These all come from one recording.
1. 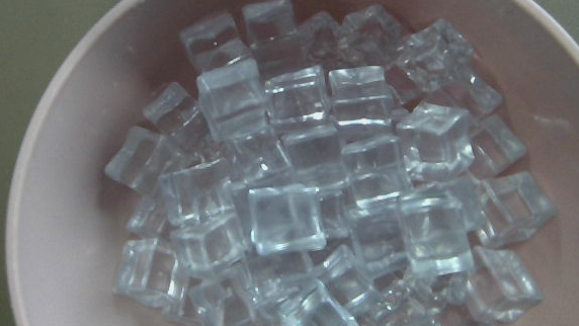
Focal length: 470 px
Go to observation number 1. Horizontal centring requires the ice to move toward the left.
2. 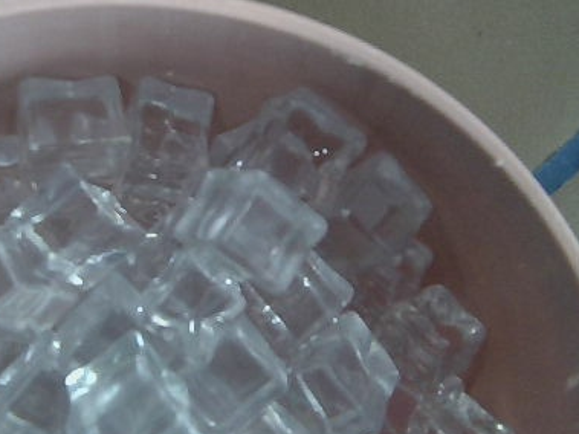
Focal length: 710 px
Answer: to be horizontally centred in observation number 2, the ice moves right.
